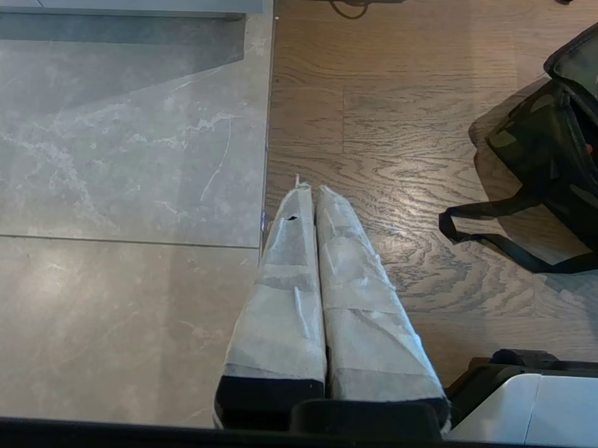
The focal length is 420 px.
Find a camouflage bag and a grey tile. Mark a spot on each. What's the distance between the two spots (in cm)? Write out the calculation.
Camouflage bag: pixel (590, 139), depth ≈ 55.0 cm
Grey tile: pixel (95, 138), depth ≈ 71.0 cm
Difference in the image plane ≈ 73.0 cm
Depth difference = 71.0 - 55.0 = 16.0 cm
Total distance = sqrt(difference in the image plane^2 + depth difference^2) = sqrt(73.0^2 + 16.0^2) = 74.7 cm
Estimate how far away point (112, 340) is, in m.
0.642
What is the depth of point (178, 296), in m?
0.655
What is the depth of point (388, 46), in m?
0.751
